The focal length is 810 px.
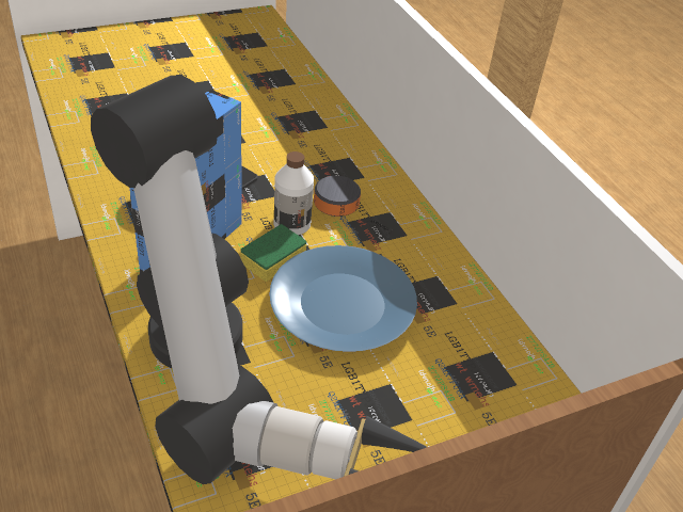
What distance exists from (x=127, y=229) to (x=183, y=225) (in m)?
0.445

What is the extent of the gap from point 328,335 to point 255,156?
1.602 feet

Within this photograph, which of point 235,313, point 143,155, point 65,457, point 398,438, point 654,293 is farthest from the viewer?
point 65,457

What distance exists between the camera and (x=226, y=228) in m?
1.391

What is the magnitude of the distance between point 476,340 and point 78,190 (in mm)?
759

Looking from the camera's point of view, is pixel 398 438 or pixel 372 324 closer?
pixel 398 438

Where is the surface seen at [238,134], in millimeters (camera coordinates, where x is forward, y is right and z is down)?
(1297, -165, -194)

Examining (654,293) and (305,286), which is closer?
(654,293)

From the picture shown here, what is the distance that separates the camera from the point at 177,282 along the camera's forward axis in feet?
3.255

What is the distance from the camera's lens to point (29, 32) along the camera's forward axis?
186.0cm

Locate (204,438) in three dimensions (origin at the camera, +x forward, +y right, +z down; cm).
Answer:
(97.4, -16.5, 22.1)

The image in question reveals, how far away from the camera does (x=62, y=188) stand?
2.170 metres

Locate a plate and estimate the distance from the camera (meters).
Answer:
(343, 298), 1.313 meters

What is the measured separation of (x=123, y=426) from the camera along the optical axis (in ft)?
6.047

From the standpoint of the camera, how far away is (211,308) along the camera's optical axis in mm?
1006

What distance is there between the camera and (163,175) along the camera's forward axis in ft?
3.223

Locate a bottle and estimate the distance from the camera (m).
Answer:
(294, 194), 1.361 m

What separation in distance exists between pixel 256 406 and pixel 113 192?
2.062 feet

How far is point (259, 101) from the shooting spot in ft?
5.680

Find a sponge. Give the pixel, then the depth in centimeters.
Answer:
[271, 252], 133.6 centimeters

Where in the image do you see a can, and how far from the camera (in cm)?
(336, 195), 145.9 cm
